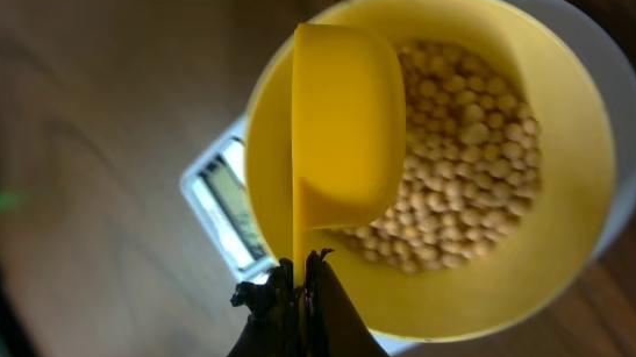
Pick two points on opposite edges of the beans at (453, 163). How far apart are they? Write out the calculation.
True span: about 8.9 cm
Endpoints: (415, 272), (489, 64)
Span in pixels = sqrt((489 - 415)^2 + (272 - 64)^2) = 221 px
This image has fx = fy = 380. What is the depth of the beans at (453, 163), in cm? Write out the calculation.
Distance from the camera = focal length * true span / span in pixels = 380 * 8.9 / 221 = 15.3 cm
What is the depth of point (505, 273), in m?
0.136
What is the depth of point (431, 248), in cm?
15.7
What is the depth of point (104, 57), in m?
0.288
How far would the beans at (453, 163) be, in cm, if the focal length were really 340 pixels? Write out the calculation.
Distance from the camera = focal length * true span / span in pixels = 340 * 8.9 / 221 = 13.7 cm
